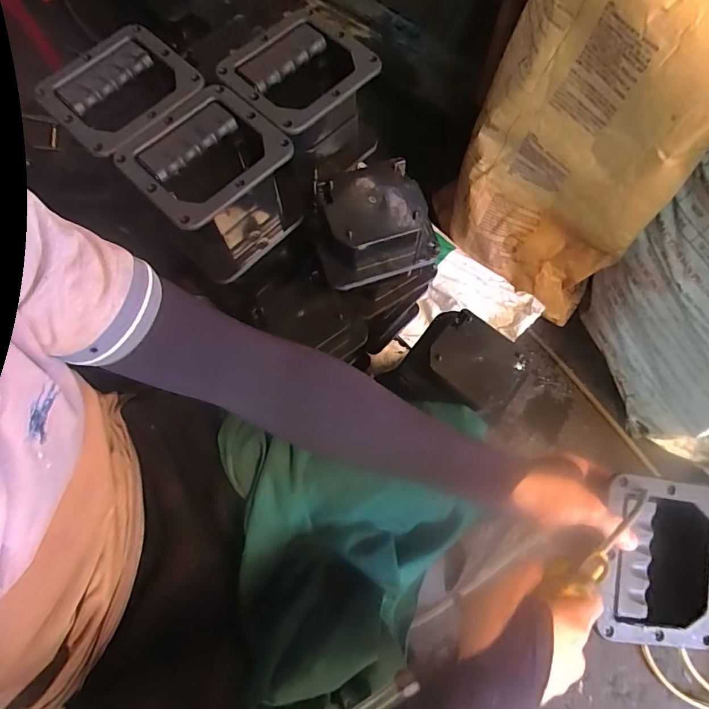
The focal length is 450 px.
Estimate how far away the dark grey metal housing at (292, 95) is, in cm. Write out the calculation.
Edge pixels: (252, 40), (374, 151)
True span ≈ 20.8 cm
Span in pixels = √((374 − 252)² + (151 − 40)²) = 165 px
Distance from the camera = focal length × true span ÷ span in pixels = 450 × 20.8 ÷ 165 = 56.7 cm
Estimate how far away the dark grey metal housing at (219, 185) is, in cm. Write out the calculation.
Edge pixels: (167, 113), (274, 248)
True span ≈ 20.7 cm
Span in pixels = √((274 − 167)² + (248 − 113)²) = 172 px
Distance from the camera = focal length × true span ÷ span in pixels = 450 × 20.7 ÷ 172 = 54.2 cm
